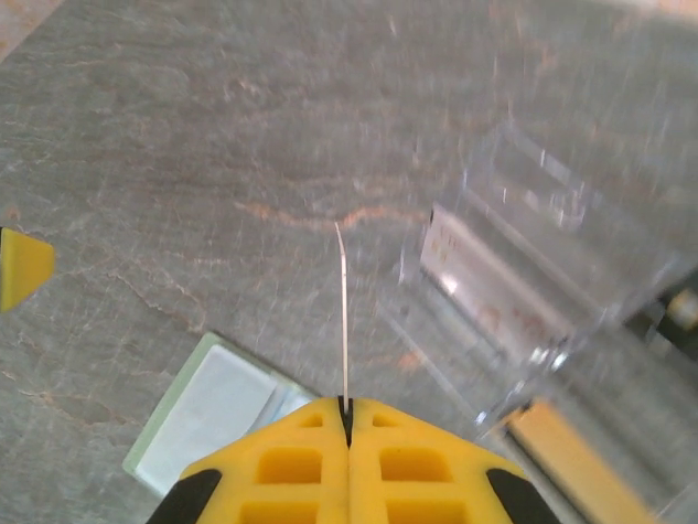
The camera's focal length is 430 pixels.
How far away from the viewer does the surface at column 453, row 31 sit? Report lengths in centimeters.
37.0 centimeters

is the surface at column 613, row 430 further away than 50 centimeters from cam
Nope

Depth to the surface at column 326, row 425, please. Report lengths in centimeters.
7.8 centimeters

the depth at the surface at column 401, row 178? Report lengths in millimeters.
330 millimeters

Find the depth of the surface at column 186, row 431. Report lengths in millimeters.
281 millimeters

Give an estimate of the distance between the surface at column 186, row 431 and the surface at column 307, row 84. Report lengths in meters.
0.293 meters

